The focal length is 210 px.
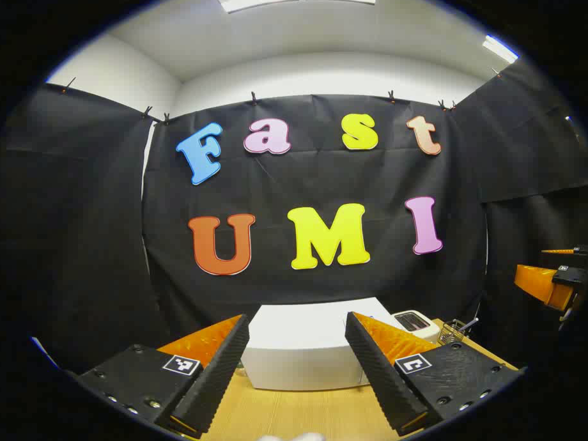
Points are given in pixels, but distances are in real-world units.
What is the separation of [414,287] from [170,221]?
1.15 metres

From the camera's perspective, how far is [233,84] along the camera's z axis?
3.036ft

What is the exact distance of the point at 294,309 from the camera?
572 millimetres

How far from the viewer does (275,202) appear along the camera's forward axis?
0.83 metres

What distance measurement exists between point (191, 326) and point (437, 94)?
2149 mm

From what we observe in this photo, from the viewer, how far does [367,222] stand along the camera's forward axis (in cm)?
81.8

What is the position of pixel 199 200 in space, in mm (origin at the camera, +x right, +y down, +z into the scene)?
(-421, -103, 834)

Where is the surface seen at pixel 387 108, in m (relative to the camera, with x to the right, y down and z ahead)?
(0.500, -0.697, 0.872)

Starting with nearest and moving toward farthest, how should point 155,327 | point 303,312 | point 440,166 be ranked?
point 303,312 < point 155,327 < point 440,166

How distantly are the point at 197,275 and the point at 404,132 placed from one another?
1.26 meters

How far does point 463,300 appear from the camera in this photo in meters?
0.69

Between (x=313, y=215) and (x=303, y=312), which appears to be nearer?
(x=303, y=312)

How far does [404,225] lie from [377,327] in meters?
0.81

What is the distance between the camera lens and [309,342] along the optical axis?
0.36 meters

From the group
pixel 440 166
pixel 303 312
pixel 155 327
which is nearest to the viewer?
pixel 303 312

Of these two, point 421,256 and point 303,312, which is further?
point 421,256

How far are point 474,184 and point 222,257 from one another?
4.143 feet

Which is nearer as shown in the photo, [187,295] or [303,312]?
[303,312]

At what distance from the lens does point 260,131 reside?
86.8 centimetres

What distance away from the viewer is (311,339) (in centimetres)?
37.9

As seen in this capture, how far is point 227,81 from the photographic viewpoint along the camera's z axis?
0.94 m

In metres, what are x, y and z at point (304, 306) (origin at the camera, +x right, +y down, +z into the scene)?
(0.031, 0.305, 0.586)

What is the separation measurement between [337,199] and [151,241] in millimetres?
862
